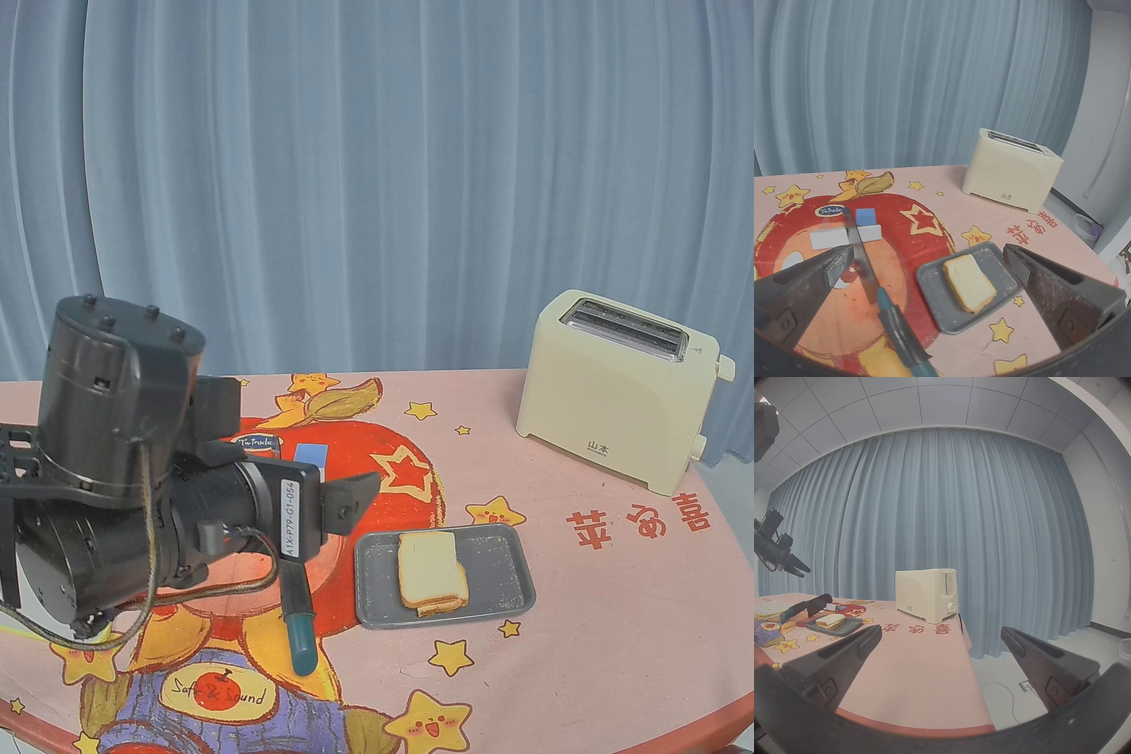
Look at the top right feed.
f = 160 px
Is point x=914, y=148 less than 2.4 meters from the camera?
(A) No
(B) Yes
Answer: (B) Yes
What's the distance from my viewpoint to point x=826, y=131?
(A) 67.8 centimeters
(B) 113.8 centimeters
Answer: (A) 67.8 centimeters
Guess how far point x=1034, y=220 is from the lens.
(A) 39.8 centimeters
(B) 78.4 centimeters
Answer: (A) 39.8 centimeters
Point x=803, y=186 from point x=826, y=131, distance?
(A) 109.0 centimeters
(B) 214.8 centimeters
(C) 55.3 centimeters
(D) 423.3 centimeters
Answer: (C) 55.3 centimeters
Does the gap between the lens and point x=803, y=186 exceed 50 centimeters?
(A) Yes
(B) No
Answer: (B) No
